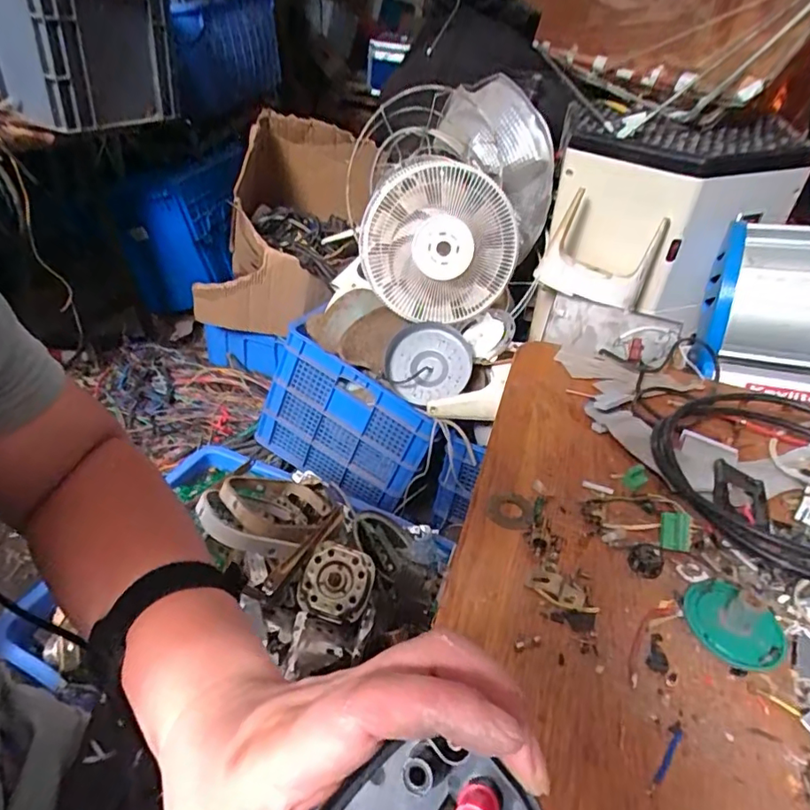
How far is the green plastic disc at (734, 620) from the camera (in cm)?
38.2
